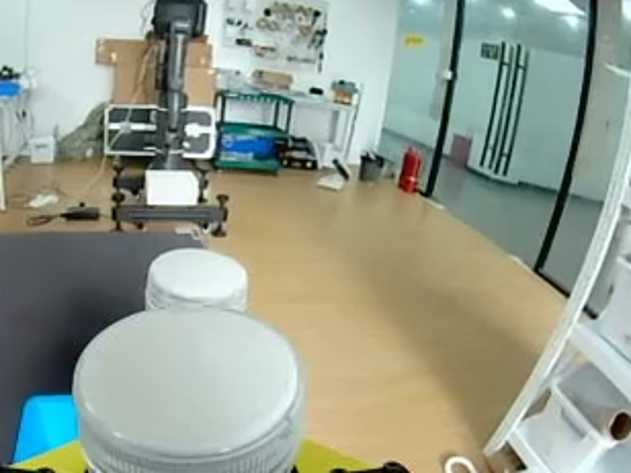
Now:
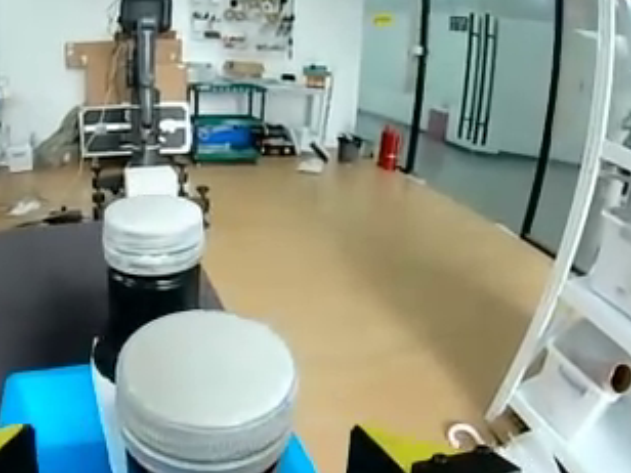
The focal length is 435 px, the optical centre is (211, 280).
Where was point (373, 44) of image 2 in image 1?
[403, 64]
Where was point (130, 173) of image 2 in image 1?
[151, 175]
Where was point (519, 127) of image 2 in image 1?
[541, 160]
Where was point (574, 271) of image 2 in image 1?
[586, 313]
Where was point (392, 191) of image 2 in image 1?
[410, 214]
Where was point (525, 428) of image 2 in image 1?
[522, 467]
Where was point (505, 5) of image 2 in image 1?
[537, 36]
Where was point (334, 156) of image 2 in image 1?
[356, 174]
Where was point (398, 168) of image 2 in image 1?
[418, 191]
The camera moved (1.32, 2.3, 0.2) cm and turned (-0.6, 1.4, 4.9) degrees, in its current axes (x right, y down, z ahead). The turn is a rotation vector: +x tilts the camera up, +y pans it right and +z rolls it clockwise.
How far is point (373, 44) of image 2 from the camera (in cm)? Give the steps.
In image 1: (403, 64)
Lens distortion: too large to triangulate
Estimated depth ≈ 397.5 cm
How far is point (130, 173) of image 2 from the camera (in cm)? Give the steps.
In image 1: (151, 175)
Lens distortion: small
With the camera's turn undone = (151, 175) rotated by (0.6, -1.4, -4.9) degrees = (131, 176)
Shift in y = 176 − 173 = 3 px, too small to triangulate
Estimated depth ≈ 243.1 cm
